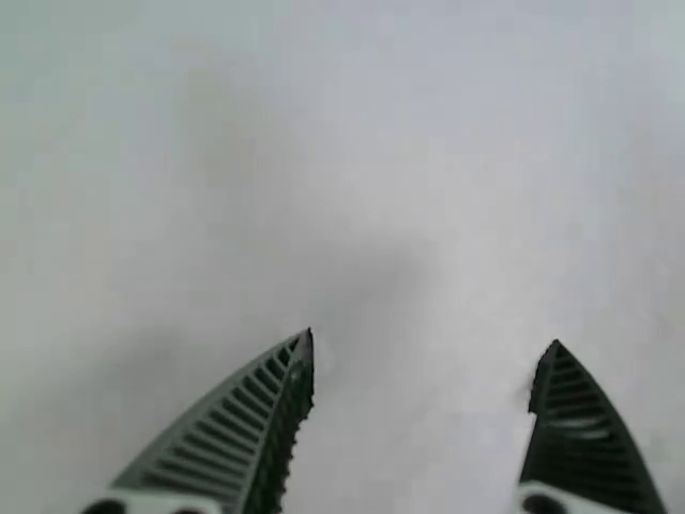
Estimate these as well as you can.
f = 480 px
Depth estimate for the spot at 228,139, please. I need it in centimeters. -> approximately 22.3 centimeters
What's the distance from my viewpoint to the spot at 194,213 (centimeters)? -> approximately 20.9 centimeters
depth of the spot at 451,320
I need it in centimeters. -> approximately 19.0 centimeters
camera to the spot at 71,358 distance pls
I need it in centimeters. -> approximately 18.7 centimeters
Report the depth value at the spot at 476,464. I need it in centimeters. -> approximately 17.1 centimeters
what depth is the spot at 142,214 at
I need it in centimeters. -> approximately 21.0 centimeters
